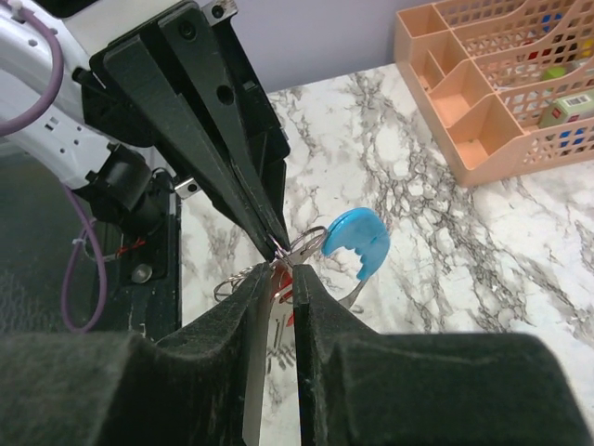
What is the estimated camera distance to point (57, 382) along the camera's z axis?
31 mm

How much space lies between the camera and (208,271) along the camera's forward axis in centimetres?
51.9

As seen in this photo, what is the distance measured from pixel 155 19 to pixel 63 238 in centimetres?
54.3

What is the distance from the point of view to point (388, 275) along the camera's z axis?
47.6 centimetres

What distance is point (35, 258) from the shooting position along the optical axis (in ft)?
1.887

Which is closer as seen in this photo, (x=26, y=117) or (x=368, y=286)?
(x=26, y=117)

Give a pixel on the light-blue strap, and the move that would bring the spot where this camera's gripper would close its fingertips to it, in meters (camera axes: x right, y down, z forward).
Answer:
(356, 237), offset (0.037, -0.012, 0.044)

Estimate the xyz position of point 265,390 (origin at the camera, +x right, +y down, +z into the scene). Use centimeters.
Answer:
(-3.8, 19.4, 42.6)

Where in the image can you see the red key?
(282, 281)

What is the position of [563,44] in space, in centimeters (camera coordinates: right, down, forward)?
(39.8, -27.1, 54.2)

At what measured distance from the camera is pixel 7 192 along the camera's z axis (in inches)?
26.14

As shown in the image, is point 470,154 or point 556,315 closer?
point 556,315

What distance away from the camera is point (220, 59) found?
0.171 metres

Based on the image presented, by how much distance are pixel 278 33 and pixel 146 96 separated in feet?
1.834

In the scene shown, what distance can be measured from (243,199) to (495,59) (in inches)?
21.77

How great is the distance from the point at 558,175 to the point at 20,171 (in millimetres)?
919

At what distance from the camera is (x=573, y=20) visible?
517 millimetres

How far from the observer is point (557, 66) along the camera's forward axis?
1.889 feet

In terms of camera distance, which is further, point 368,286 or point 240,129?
point 368,286
